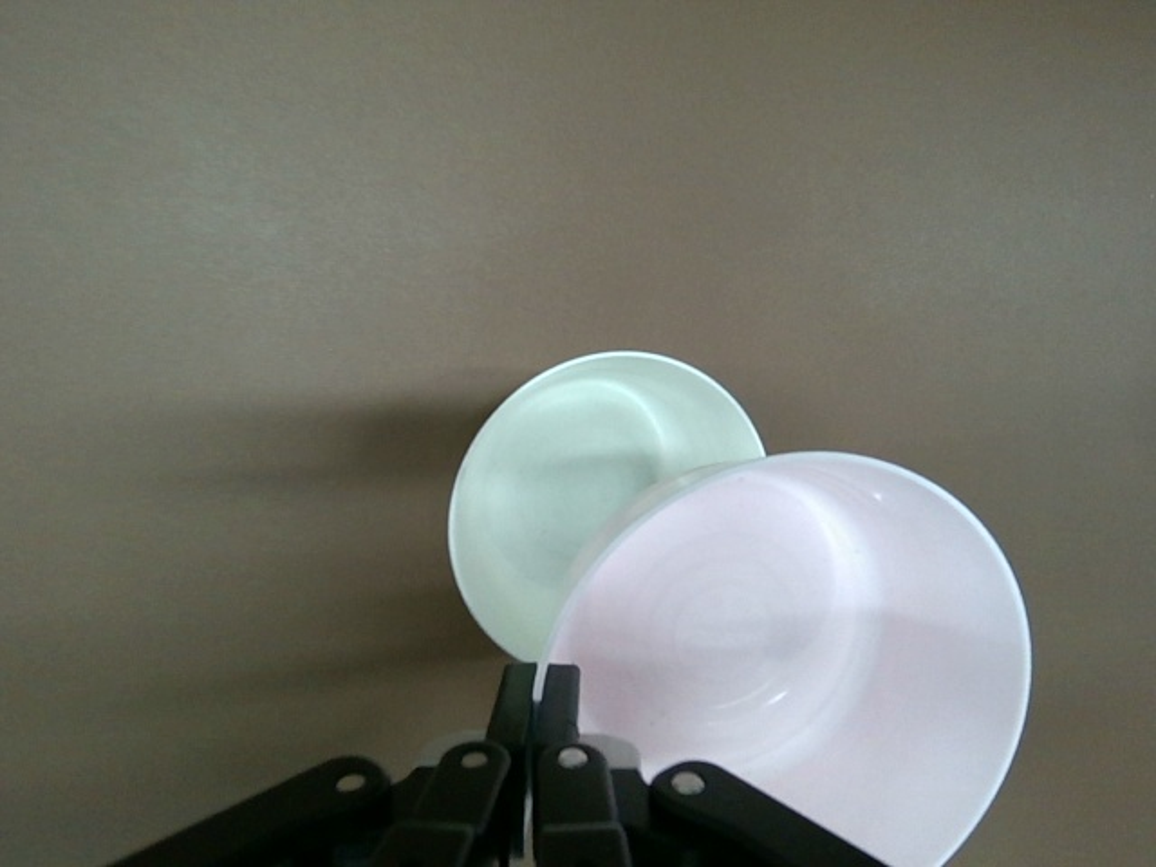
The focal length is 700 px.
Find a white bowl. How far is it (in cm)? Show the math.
Location: (569, 488)
Opposite edges: (458, 588), (697, 369)
Span in the image = sqrt((697 - 458)^2 + (588 - 369)^2) = 324 px
Actual span ≈ 12.2 cm
Depth = focal length * actual span / span in the image = 700 * 12.2 / 324 = 26.4 cm
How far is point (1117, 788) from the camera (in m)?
0.415
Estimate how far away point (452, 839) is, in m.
0.090
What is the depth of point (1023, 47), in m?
0.316
